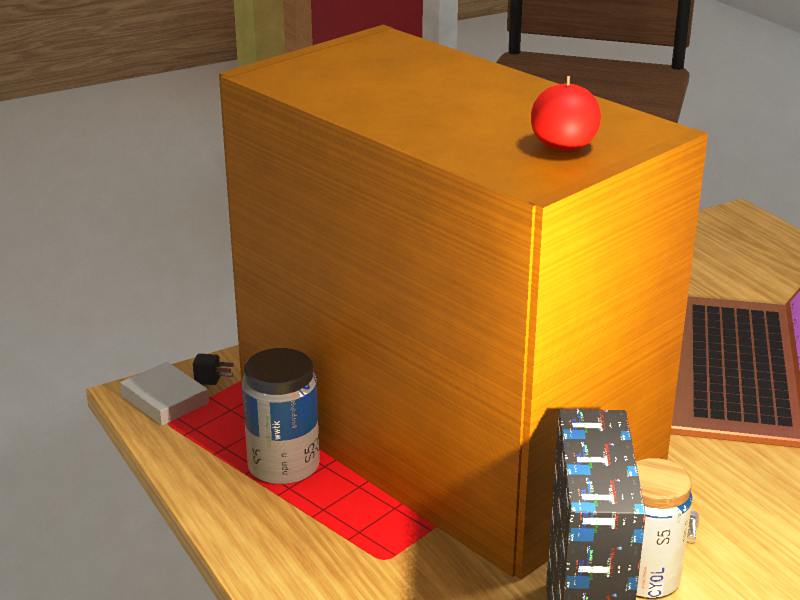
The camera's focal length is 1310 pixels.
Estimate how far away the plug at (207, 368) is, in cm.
162.9
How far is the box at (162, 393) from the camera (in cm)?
156.0
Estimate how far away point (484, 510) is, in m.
1.29
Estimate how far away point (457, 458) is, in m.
1.29
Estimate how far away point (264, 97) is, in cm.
132.2
